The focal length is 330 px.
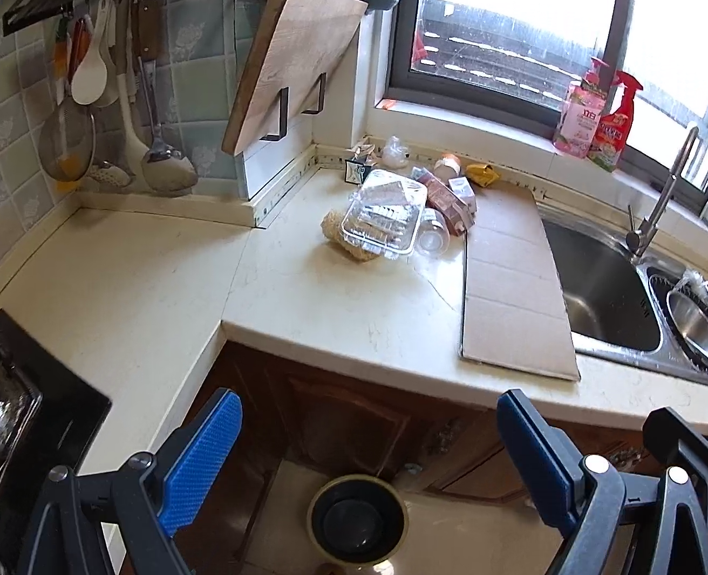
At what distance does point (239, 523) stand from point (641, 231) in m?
1.164

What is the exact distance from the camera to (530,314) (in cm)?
40.2

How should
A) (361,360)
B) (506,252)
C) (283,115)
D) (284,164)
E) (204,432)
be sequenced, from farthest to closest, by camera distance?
(284,164) > (506,252) > (283,115) > (361,360) > (204,432)

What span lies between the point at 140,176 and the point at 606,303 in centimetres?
101.8

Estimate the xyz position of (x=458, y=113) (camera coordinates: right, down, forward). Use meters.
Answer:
(0.254, -0.433, 0.714)

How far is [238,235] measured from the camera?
495 millimetres

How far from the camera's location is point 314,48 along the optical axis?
1.241ft

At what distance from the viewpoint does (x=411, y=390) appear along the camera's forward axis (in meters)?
0.364

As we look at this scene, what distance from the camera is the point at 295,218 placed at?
0.532 metres

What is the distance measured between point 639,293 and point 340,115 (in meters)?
0.744

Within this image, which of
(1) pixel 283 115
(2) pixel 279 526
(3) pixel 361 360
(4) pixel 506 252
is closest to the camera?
(3) pixel 361 360

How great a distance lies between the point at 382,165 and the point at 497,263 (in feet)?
1.144

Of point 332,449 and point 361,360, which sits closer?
point 361,360

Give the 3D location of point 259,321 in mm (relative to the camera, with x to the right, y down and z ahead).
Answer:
(-112, 40, 382)

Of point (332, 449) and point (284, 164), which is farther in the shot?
point (332, 449)

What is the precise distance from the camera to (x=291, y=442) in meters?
0.723

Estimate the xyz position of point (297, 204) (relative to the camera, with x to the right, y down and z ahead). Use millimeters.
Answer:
(-99, -146, 566)

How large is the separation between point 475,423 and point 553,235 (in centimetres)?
48.5

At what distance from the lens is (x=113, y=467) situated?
0.235m

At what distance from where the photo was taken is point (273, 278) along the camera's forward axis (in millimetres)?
435

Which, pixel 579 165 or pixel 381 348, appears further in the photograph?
pixel 579 165

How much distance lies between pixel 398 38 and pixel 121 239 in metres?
0.775

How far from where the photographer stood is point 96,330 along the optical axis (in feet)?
1.149
